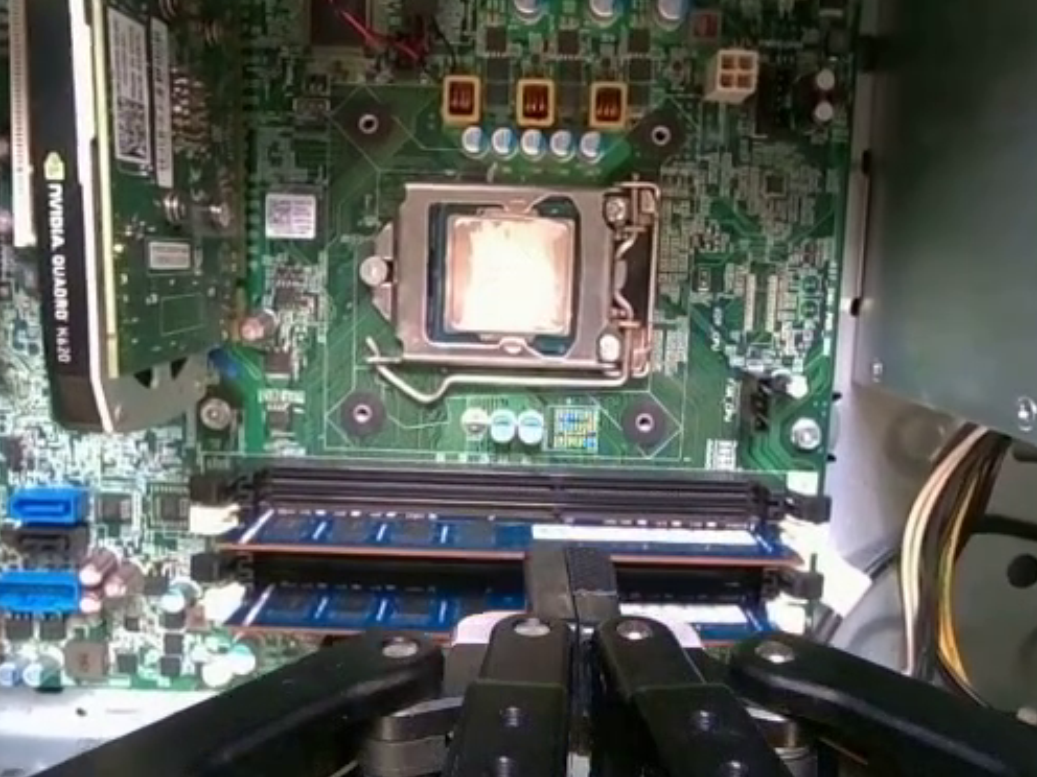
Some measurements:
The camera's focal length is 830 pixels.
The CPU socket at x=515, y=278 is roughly 2 in across.
